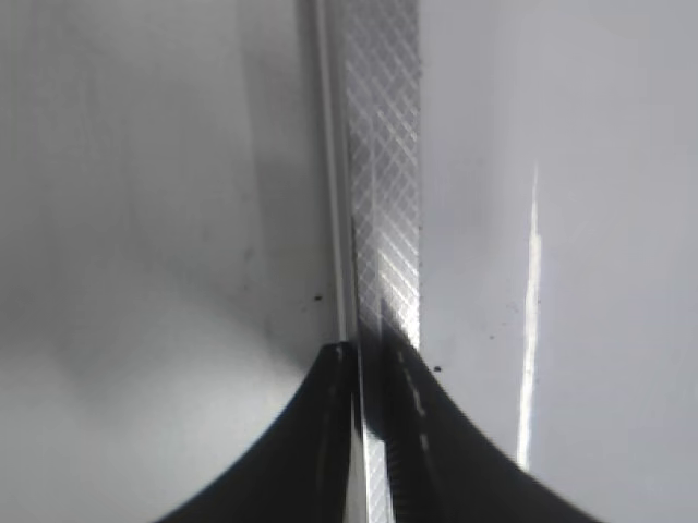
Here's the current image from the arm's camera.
**Judging by depth only, is the point at (508, 381) nearer to the viewer than the point at (228, 500)?
A. No
B. Yes**
A.

**how far apart the point at (465, 464) and the point at (39, 432)
A. 56 mm
B. 38 mm
C. 83 mm**
C.

**In terms of distance to the camera, which is greater: the point at (597, 433) or the point at (477, 72)?
A. the point at (477, 72)
B. the point at (597, 433)**
B.

**How far is the point at (228, 500) away from the point at (597, 433)?
A. 70 mm
B. 124 mm**
B.

**what depth is the point at (39, 432) at
A. 57 mm
B. 30 mm
C. 16 mm
D. 105 mm**
D.

**What's the range from the camera to the point at (465, 464)?
A. 116 mm
B. 182 mm
C. 74 mm
D. 285 mm**
C.

**How far from the camera would you say the point at (325, 63) is?
A. 101 mm
B. 150 mm**
A.

